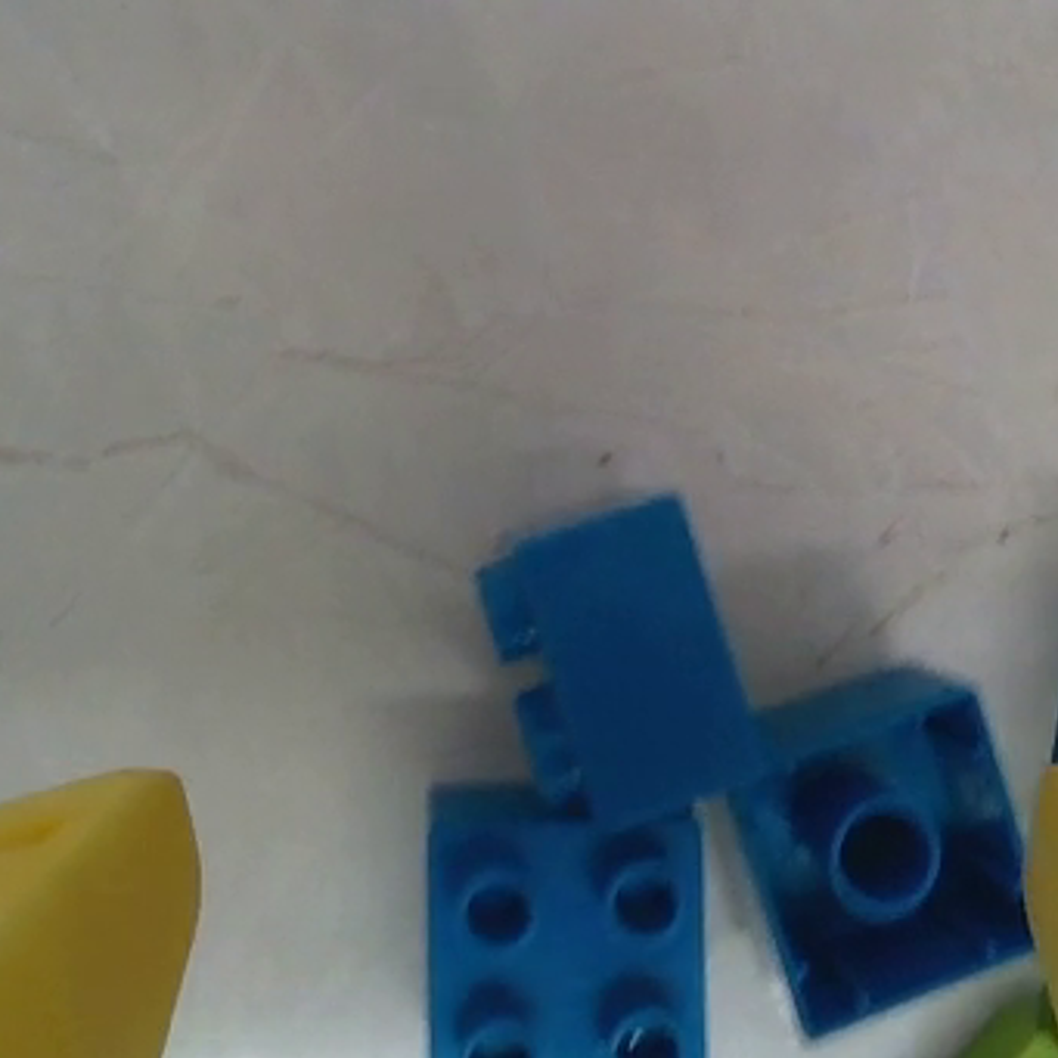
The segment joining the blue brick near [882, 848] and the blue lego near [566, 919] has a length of 3.8 centimetres.
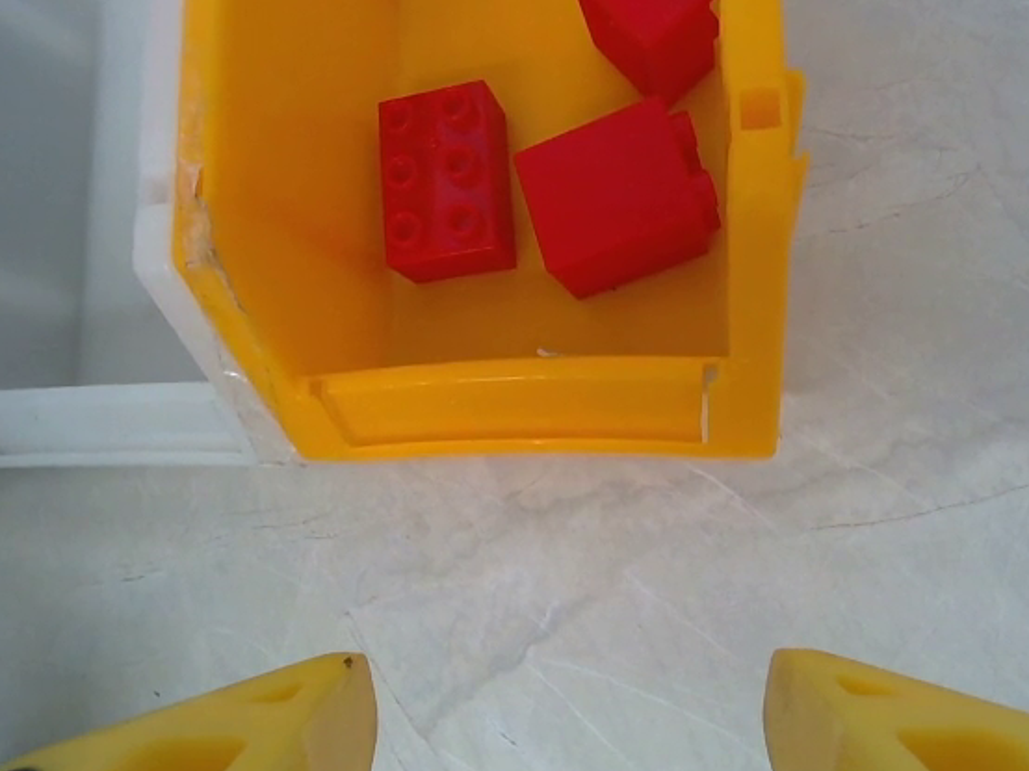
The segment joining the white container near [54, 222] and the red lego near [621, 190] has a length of 19.6 centimetres.
